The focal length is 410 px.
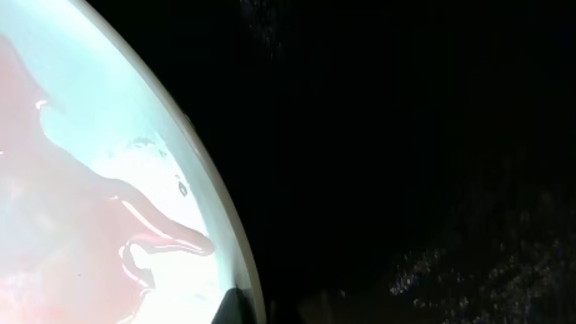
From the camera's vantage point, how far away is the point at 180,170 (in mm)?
90

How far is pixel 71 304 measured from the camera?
10.8cm

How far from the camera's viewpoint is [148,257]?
0.100 meters

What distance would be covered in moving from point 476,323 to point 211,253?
63 mm

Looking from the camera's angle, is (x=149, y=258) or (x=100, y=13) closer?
(x=100, y=13)

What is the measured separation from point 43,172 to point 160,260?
0.121ft

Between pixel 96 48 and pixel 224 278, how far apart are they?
0.060m

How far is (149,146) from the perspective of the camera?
0.293 feet

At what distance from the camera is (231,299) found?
3.25 inches

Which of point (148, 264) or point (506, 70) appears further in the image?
point (148, 264)

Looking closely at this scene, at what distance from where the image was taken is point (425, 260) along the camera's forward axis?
0.303ft

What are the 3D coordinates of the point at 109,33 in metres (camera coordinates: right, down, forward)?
(-0.037, -0.027, 0.081)

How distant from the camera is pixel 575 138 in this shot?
0.081 metres

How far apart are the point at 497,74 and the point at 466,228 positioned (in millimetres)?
32

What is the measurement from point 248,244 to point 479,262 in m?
0.051

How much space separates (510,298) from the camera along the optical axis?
0.093 meters

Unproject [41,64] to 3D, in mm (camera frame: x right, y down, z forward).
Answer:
(-55, -22, 85)

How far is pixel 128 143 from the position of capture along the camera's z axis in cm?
9.0

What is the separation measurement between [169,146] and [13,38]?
4.2 cm

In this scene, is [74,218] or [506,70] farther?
[74,218]

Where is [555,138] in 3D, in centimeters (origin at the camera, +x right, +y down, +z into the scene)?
(5.0, -0.4, 8.2)
